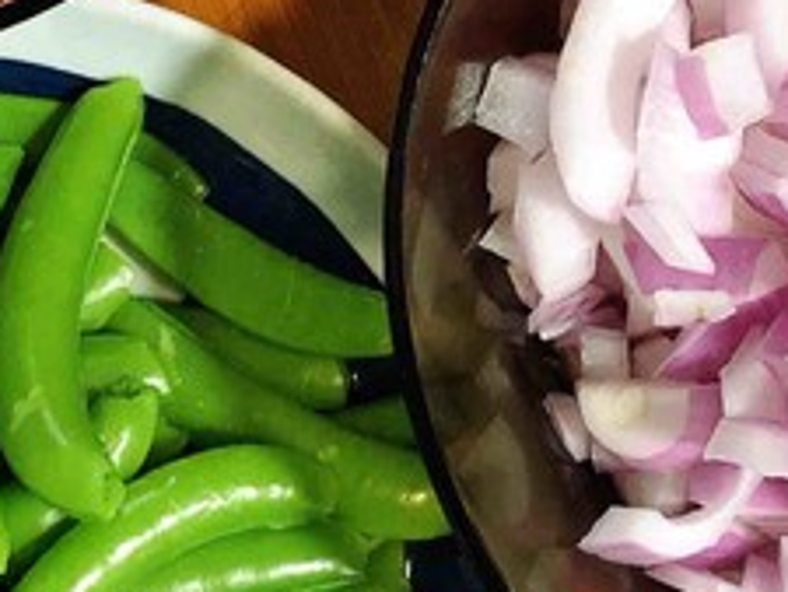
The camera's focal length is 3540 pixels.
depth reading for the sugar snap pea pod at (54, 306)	0.567 m
